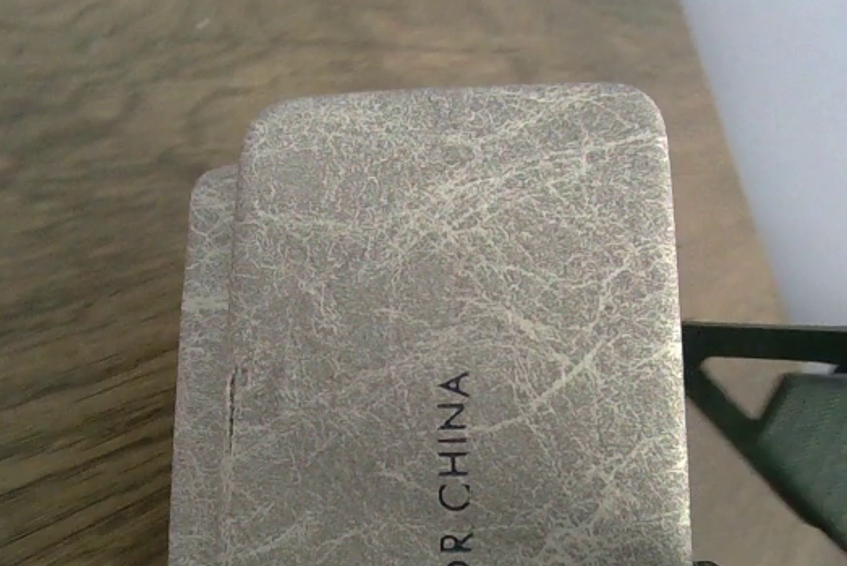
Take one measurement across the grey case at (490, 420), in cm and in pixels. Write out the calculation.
True size ≈ 6.1 cm
Edge pixels: (227, 420), (682, 420)
Apparent size = 682 − 227 = 455 px
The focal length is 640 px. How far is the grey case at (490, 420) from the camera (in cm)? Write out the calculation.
Distance from the camera = focal length × true size ÷ apparent size = 640 × 6.1 ÷ 455 = 8.6 cm
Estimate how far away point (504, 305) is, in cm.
8.7
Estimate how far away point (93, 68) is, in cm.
15.7
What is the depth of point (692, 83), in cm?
45.4
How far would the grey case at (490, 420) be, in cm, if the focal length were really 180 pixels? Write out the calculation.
Distance from the camera = focal length × true size ÷ apparent size = 180 × 6.1 ÷ 455 = 2.4 cm
